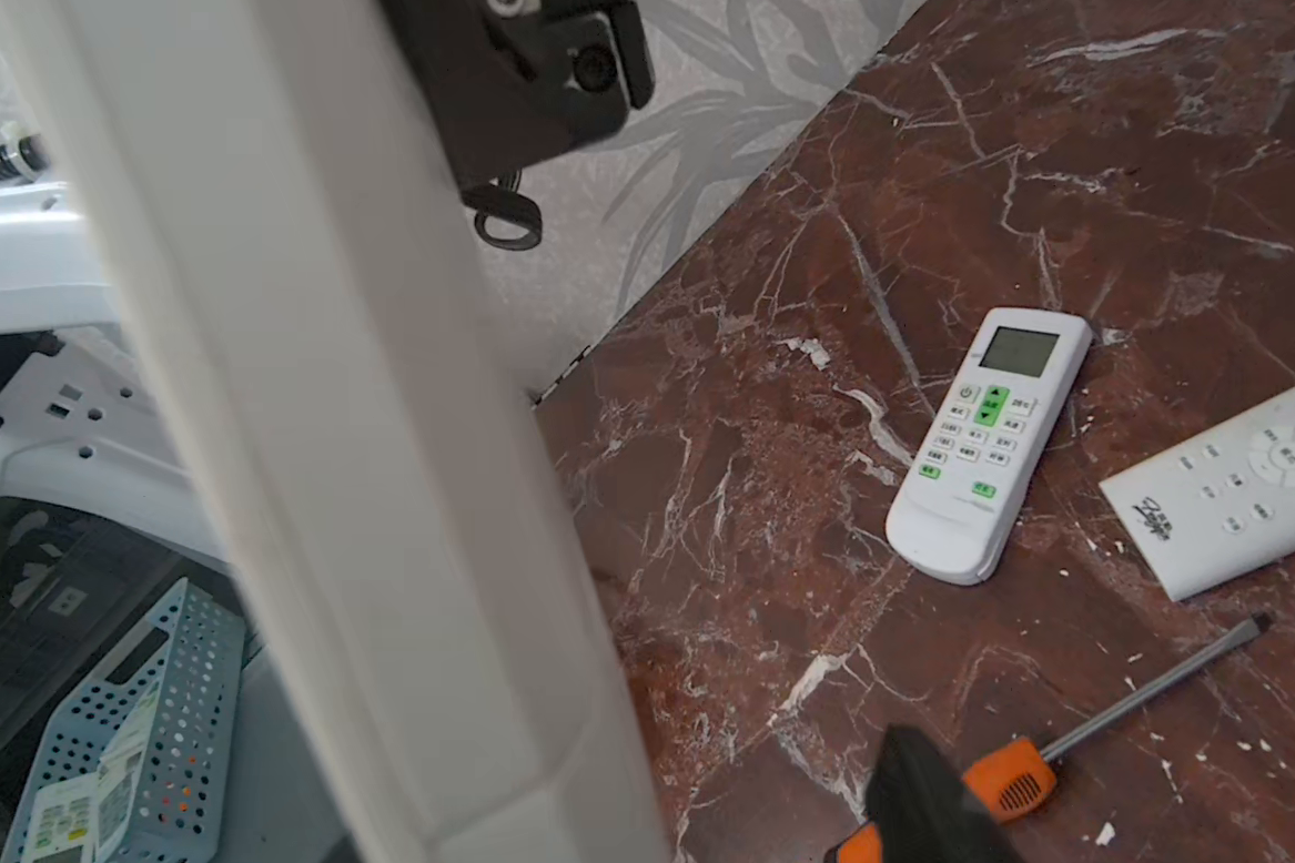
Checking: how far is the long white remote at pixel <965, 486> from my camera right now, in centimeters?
It's about 37.9 cm away.
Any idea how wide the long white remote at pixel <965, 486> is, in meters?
Around 0.054 m, I'd say.
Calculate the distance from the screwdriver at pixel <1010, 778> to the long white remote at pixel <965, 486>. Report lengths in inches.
~4.9 in
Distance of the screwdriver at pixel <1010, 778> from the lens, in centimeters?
That's 29.4 cm.
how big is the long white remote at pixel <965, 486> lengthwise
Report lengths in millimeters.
Somewhere around 149 mm.
